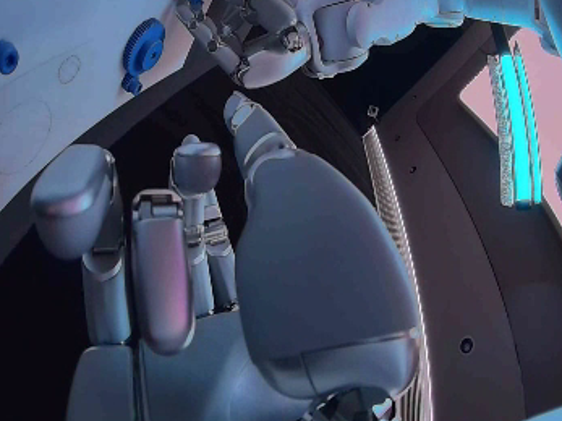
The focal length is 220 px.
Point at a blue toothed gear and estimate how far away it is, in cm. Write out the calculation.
Pixel: (143, 49)
Opposite edges: (124, 88), (158, 20)
Size in the image = √((158 - 124)² + (88 - 20)²) = 76 px
Real size ≈ 7.8 cm
Distance from the camera = focal length · real size / size in the image = 220 · 7.8 / 76 = 22.6 cm
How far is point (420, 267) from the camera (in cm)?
148.7
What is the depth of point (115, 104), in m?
0.251
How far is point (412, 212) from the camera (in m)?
1.812
